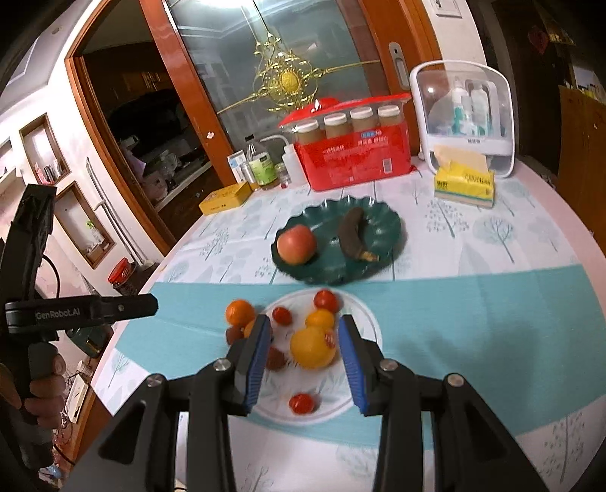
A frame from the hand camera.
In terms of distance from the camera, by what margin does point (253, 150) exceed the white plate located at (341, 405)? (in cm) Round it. 47
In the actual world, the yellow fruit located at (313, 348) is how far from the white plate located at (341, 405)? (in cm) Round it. 7
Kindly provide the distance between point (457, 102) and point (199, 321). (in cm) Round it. 78
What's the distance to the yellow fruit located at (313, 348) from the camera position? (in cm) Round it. 24
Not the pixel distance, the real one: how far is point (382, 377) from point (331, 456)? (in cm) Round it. 19
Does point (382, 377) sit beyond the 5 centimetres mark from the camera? Yes.
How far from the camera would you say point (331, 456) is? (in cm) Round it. 18
